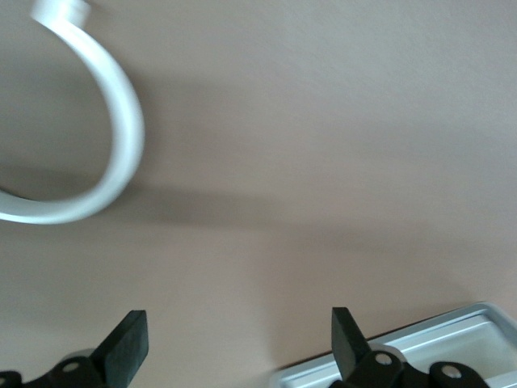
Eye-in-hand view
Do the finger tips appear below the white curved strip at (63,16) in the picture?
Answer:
yes
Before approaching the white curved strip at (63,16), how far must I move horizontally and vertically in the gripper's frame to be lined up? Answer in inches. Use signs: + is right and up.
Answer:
-4.7, 7.0
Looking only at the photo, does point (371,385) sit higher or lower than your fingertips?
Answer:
lower
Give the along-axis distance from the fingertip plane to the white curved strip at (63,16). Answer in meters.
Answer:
0.055
